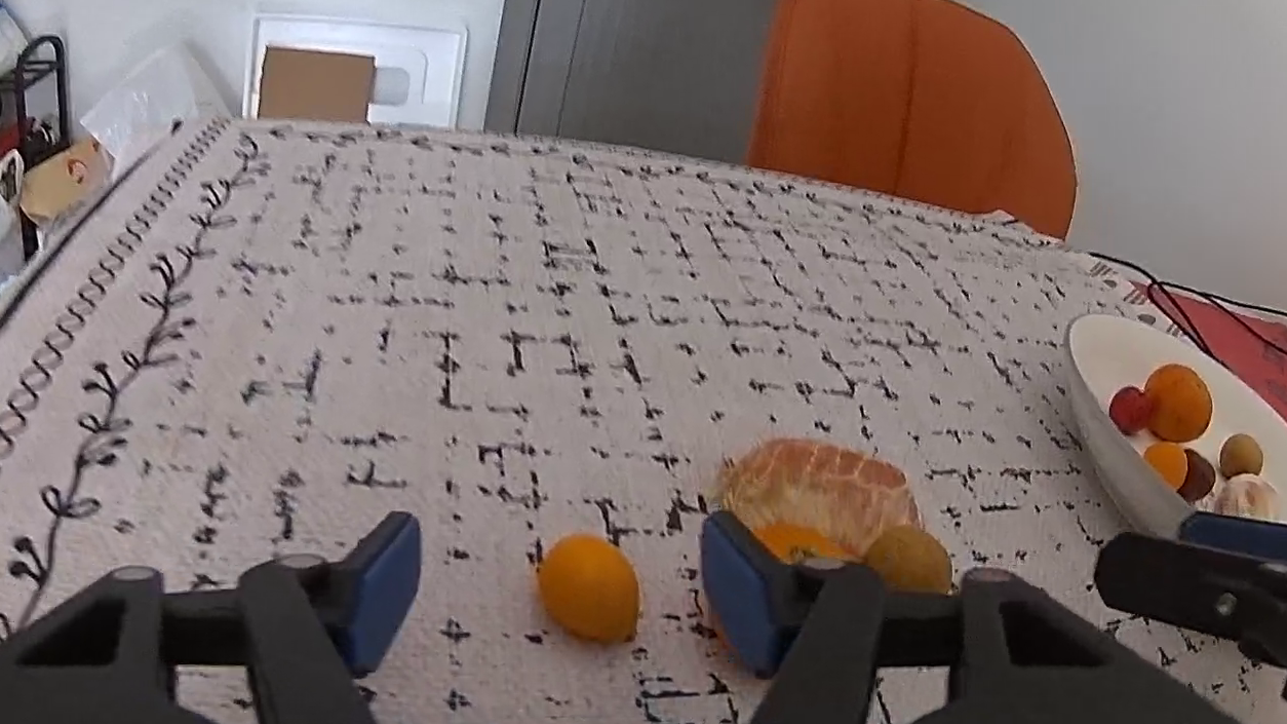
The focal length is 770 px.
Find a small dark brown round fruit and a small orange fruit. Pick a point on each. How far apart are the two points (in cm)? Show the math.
Small dark brown round fruit: at (1202, 474), depth ≈ 25.0 cm
Small orange fruit: at (586, 581), depth ≈ 17.3 cm
Difference in the image plane ≈ 27.7 cm
Depth difference = 25.0 - 17.3 = 7.7 cm
Distance = sqrt(difference in the image plane^2 + depth difference^2) = sqrt(27.7^2 + 7.7^2) = 28.8 cm
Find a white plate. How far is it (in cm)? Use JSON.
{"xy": [1112, 353], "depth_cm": 31.7}
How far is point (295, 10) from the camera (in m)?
1.416
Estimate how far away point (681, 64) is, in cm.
159.1
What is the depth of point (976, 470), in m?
0.261
